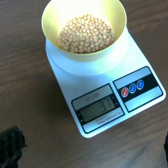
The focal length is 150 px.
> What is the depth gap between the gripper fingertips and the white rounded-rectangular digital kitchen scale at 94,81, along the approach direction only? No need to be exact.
15 centimetres
